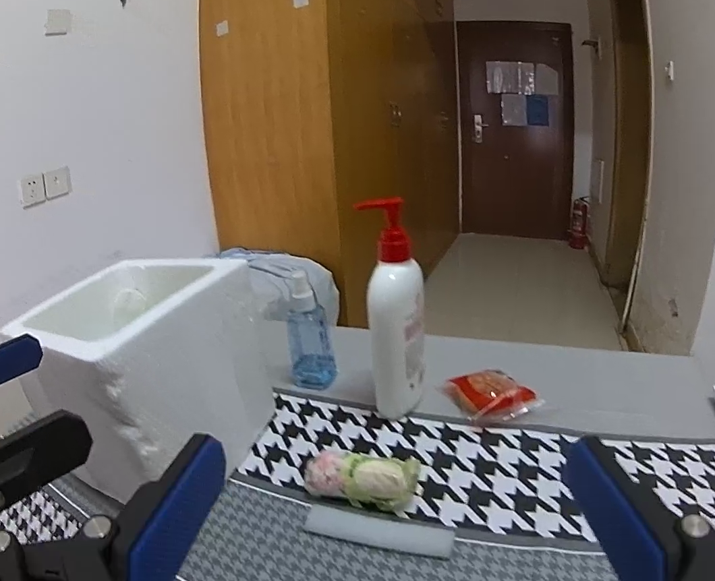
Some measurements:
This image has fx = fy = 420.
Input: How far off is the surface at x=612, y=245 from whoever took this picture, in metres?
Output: That's 2.34 metres.
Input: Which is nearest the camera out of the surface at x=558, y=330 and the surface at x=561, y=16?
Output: That's the surface at x=558, y=330.
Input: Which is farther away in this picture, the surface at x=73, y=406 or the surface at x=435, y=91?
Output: The surface at x=435, y=91, it's more distant.
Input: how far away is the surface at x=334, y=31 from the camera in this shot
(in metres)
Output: Roughly 1.26 metres.
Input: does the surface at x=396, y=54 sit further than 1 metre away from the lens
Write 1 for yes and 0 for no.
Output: 1
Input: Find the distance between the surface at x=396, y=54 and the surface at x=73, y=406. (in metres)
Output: 2.10 metres
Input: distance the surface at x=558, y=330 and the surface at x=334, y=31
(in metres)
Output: I get 1.76 metres.
